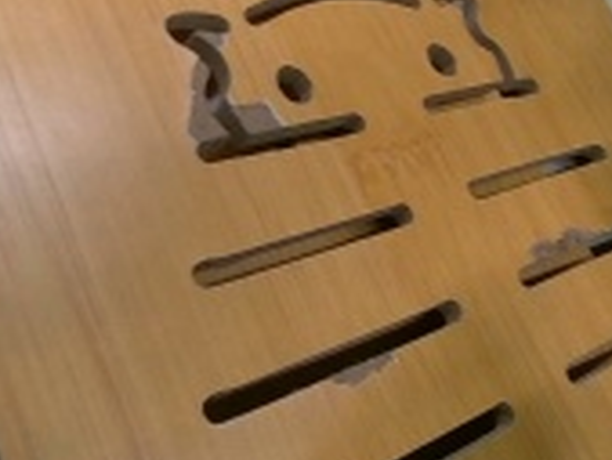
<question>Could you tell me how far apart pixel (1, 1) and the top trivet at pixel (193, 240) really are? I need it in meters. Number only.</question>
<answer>0.039</answer>
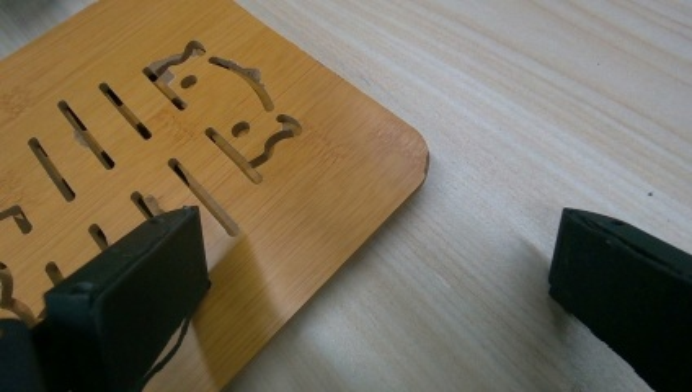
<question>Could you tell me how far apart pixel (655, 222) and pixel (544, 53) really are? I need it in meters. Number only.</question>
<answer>0.067</answer>
